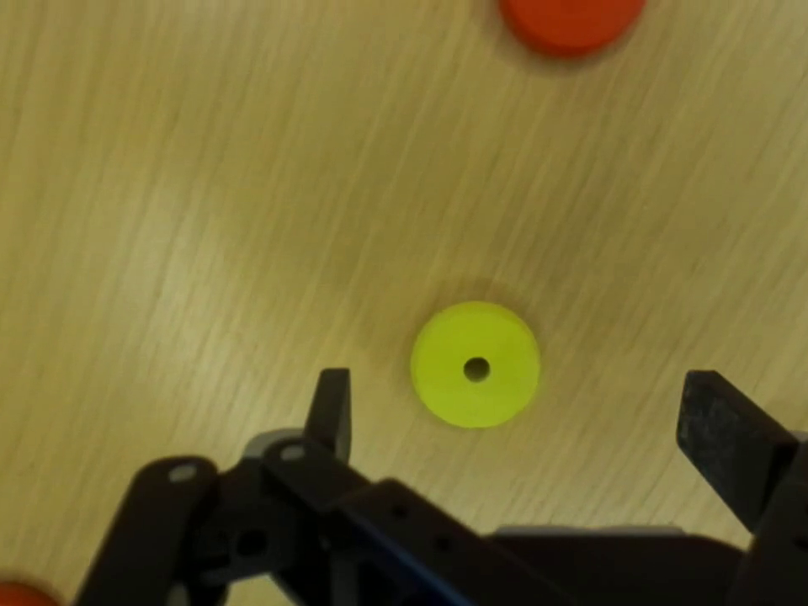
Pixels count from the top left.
(1) the yellow tile, width
Answer in metres.
Solution: Roughly 0.036 metres.
